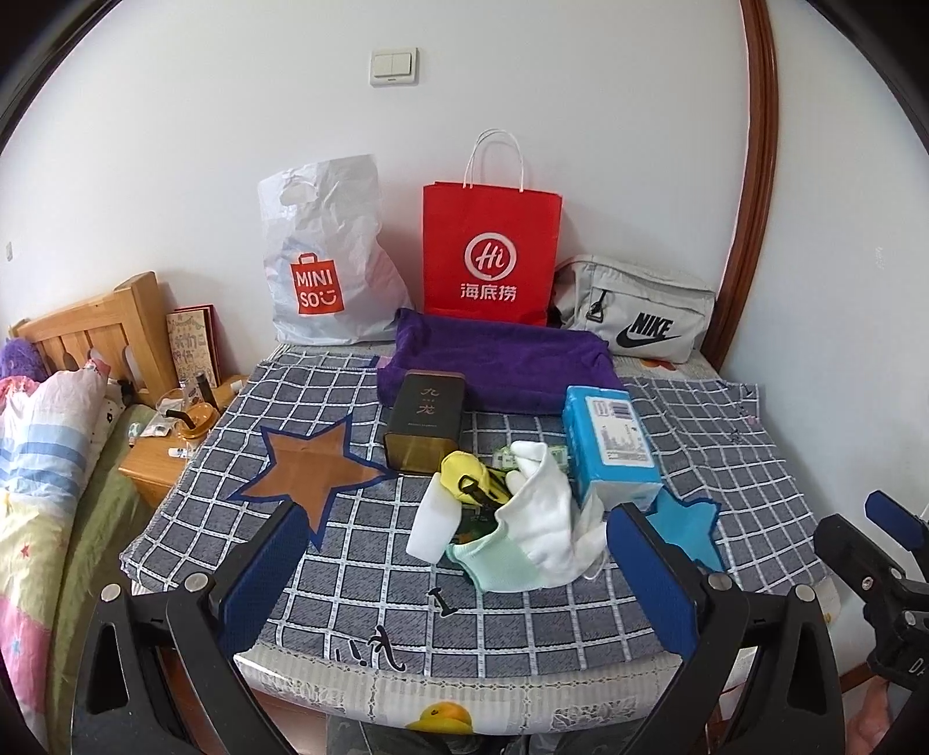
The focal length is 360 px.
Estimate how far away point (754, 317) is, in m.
0.617
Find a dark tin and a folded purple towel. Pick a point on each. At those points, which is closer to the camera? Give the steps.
Dark tin: pixel (427, 419), depth ≈ 38.4 cm
Folded purple towel: pixel (499, 366), depth ≈ 58.0 cm
Depths: 38.4 < 58.0
Closer: dark tin
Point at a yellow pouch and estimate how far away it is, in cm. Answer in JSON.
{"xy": [465, 474], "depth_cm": 31.2}
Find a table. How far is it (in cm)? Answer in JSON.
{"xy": [522, 622], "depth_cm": 27.2}
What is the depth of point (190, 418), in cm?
47.6
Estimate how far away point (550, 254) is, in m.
0.561
